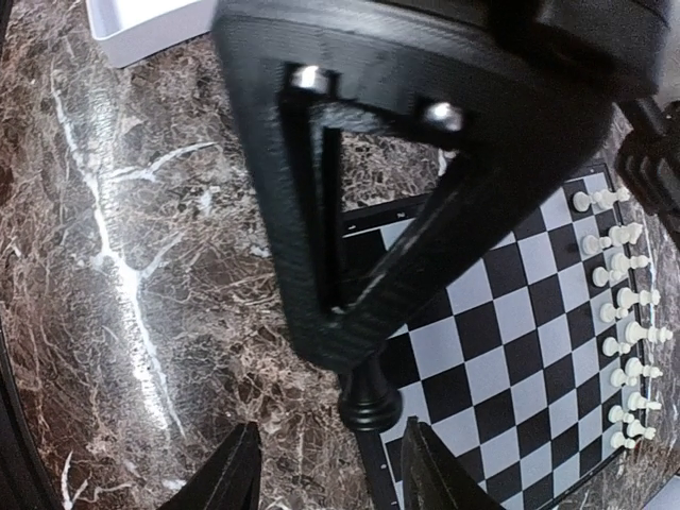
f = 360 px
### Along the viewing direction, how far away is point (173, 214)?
Approximately 207 millimeters

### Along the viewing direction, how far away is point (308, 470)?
Approximately 205 millimeters

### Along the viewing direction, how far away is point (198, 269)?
Approximately 207 millimeters

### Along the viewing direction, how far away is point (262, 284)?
Approximately 213 millimeters

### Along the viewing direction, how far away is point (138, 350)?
Approximately 195 millimeters

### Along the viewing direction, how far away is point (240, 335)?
Approximately 207 millimeters

